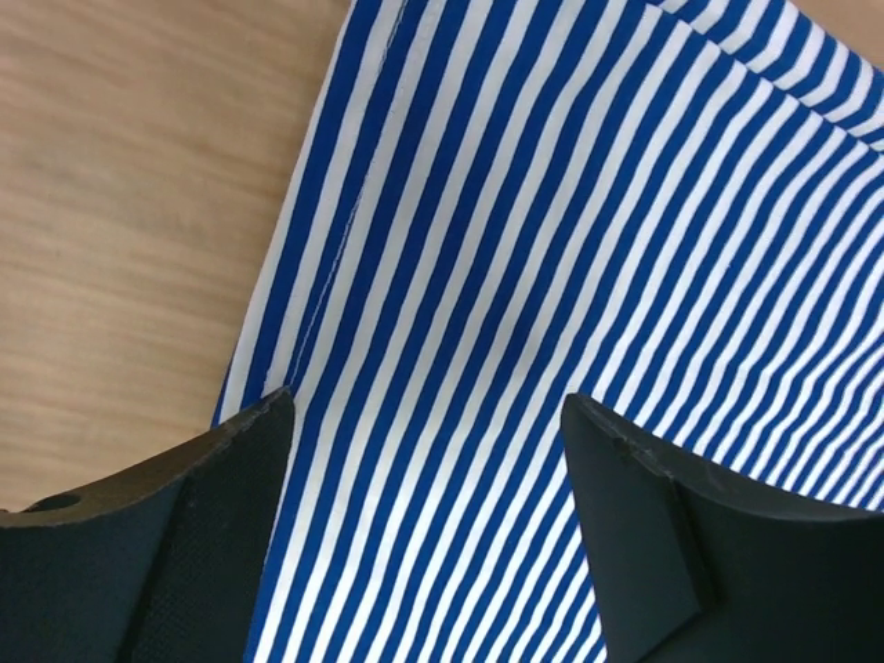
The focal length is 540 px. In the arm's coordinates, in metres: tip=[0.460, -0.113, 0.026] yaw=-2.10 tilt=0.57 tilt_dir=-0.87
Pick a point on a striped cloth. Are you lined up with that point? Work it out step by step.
Striped cloth: at (615, 200)
Going straight down, the gripper lands at: (422, 383)
Gap right in the picture ≈ 0.056 m
Gap up in the picture ≈ 0.051 m
Picture right, in the arm's axes = (cos(yaw), sin(yaw)) = (cos(-2.10), sin(-2.10)) = (-0.505, -0.863)
Picture up, in the arm's axes = (-sin(yaw), cos(yaw)) = (0.863, -0.505)
Move = gap right · picture right + gap up · picture up = 0.056 · (-0.505, -0.863) + 0.051 · (0.863, -0.505) = (0.016, -0.074) m
Target = tip + move = (0.460, -0.113) + (0.016, -0.074) = (0.476, -0.187) m
Length of the move = √(0.016² + (-0.074)²) = 0.076 m
Lined up (within 0.02 m)? 0.076 ≥ 0.02, so no
